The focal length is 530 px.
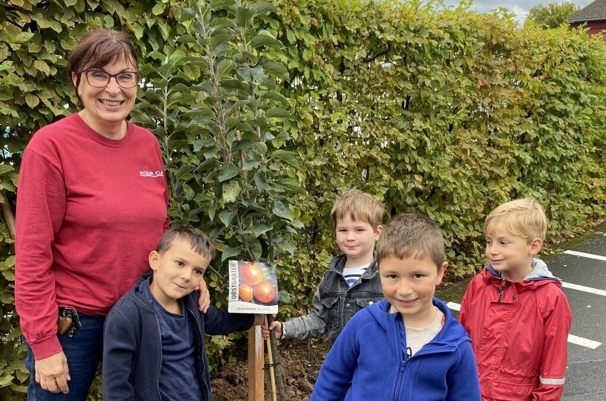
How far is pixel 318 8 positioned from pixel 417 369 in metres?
3.00

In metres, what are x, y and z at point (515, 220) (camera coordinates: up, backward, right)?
(-0.09, -2.37, 0.96)

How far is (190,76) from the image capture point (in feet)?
8.71

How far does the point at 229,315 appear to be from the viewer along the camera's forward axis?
8.36ft

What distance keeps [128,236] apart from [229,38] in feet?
3.39

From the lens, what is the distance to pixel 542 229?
241 cm

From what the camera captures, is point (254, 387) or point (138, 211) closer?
point (138, 211)

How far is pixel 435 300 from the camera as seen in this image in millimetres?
1840

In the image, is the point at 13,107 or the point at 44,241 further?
the point at 13,107

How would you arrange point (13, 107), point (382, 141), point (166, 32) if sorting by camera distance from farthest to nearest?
1. point (382, 141)
2. point (166, 32)
3. point (13, 107)

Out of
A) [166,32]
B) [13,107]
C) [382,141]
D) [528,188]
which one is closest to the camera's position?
[13,107]

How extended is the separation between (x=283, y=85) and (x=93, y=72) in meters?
1.98

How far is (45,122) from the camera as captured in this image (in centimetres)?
251

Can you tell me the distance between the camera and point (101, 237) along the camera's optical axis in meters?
2.00

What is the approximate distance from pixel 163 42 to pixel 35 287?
160 cm

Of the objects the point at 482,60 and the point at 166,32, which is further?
the point at 482,60

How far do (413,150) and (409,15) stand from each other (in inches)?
47.6

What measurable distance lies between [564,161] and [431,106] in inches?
139

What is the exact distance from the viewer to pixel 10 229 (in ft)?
8.10

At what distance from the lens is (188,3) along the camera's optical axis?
8.75 feet

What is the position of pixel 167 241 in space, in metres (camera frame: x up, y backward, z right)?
(-0.17, -2.17, -0.56)

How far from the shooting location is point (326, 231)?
4254 millimetres

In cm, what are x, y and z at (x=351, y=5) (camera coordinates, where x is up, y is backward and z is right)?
(155, -418, 38)
